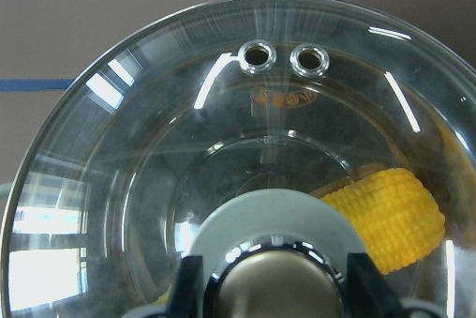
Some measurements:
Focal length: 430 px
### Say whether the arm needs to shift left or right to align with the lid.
left

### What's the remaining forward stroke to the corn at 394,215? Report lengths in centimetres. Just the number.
6.6

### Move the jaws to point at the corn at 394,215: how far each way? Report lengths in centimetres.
6.7 to the right and 0.2 up

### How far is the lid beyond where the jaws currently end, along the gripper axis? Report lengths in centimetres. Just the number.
8.5

